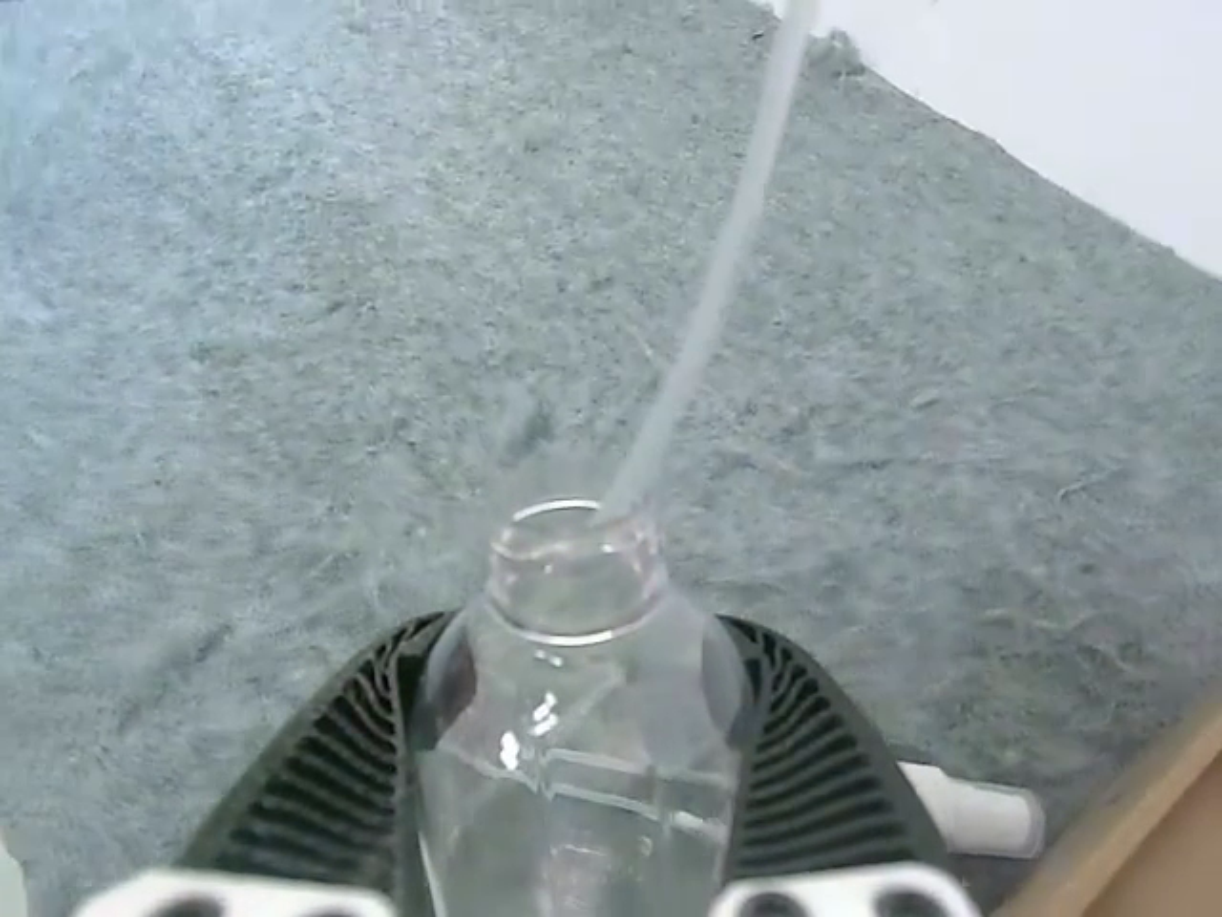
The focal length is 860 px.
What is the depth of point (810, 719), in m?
0.100
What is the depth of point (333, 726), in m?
0.095
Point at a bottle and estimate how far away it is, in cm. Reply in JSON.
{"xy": [579, 707], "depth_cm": 12.4}
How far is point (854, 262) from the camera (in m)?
0.361
